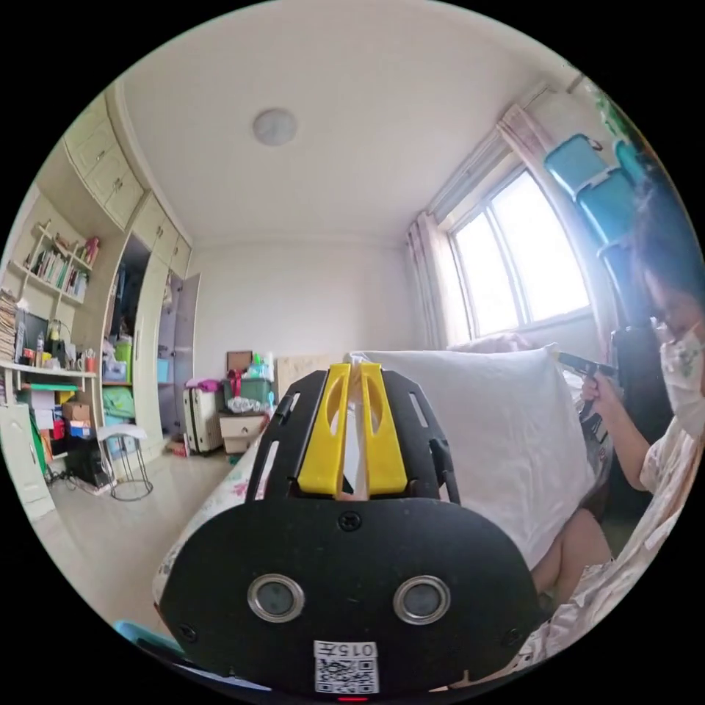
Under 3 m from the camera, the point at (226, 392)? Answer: yes
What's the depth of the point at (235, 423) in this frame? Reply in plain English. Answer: The point at (235, 423) has a depth from the camera of 1.95 m.
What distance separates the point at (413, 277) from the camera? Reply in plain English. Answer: Looking through the camera, the point at (413, 277) is about 3.25 m away.
